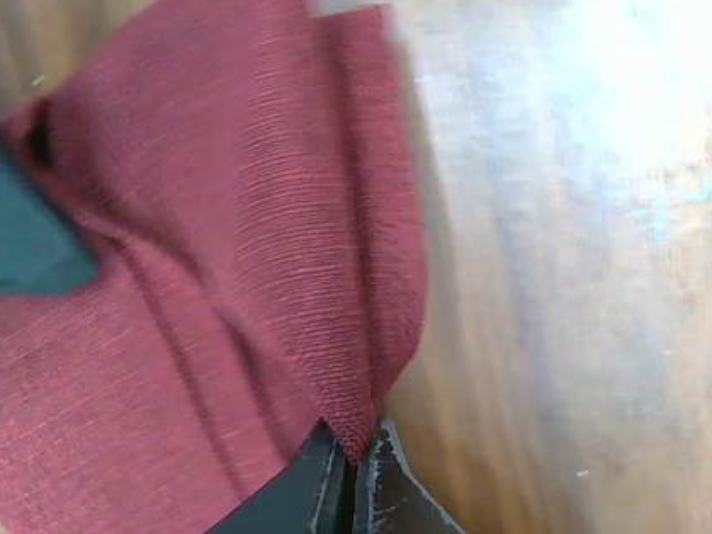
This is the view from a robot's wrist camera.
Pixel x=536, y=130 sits 17 cm from the camera.
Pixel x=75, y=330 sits 19 cm from the camera.
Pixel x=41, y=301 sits 19 cm from the camera.
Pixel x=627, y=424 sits 18 cm from the camera.
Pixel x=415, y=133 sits 18 cm from the camera.
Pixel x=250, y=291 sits 16 cm from the camera.
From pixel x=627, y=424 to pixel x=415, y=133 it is 10 cm.
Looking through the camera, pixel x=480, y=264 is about 18 cm away.
